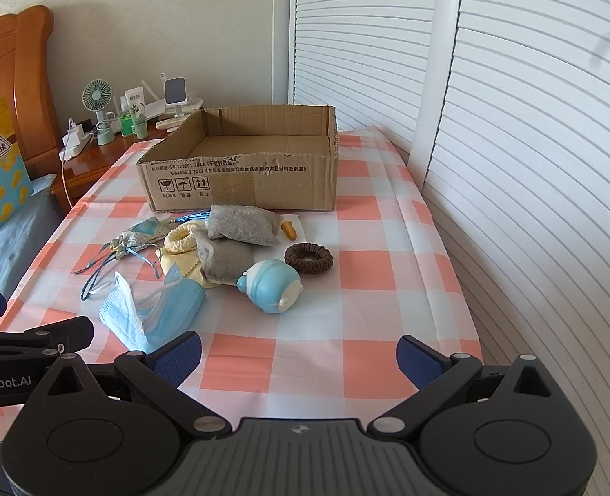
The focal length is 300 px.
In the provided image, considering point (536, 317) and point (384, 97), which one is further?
point (384, 97)

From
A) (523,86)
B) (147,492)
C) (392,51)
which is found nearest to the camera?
(147,492)

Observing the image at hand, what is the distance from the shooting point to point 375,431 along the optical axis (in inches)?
2.08

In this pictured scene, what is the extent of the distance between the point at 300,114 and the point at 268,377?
46.2 cm

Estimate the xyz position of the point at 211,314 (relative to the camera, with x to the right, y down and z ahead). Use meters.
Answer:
(-0.086, 0.060, 0.266)

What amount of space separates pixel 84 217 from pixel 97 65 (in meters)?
0.78

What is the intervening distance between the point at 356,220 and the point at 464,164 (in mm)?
196

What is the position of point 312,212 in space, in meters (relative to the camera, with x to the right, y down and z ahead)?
(0.010, -0.045, 0.382)

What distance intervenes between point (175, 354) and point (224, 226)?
0.22 meters

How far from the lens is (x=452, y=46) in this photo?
333mm

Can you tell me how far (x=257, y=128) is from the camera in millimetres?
543

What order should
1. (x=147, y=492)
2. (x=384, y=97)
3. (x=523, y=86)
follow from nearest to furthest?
(x=147, y=492)
(x=523, y=86)
(x=384, y=97)

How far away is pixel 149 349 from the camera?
20.3cm

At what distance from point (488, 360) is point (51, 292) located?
2.128 ft

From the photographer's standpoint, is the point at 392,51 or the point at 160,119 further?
the point at 160,119

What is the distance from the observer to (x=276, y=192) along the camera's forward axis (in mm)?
359

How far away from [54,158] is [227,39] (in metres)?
0.70

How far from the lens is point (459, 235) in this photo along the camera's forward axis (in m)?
0.44

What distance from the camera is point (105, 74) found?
76.4cm

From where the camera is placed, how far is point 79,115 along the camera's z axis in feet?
2.63

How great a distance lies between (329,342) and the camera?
24.7 centimetres

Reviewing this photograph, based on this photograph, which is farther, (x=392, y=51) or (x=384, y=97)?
(x=384, y=97)

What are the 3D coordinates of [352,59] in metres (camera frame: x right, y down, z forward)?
(0.119, -0.464, 0.641)
